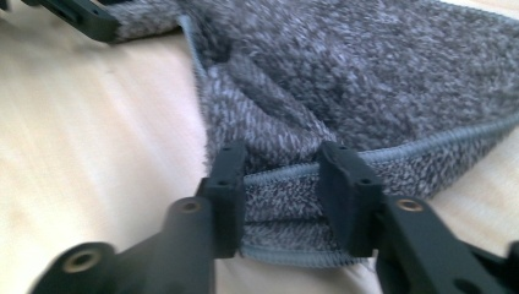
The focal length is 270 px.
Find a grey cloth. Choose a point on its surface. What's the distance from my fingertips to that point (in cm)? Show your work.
Where the fingertips would meet: at (280, 162), depth: about 11.2 cm
Grey cloth: at (381, 76), depth: about 13.8 cm
Ahead = object depth - fingertip depth = 13.8 - 11.2 = 2.6 cm
Right of the fingertips: about 5.5 cm
Down from the fingertips: about -4.3 cm
Total distance = sqrt(ahead^2 + right^2 + down^2) = sqrt(2.6^2 + 5.5^2 + (-4.3)^2) = 7.4 cm
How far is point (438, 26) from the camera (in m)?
0.162
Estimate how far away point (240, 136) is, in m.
0.116
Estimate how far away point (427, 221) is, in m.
0.061
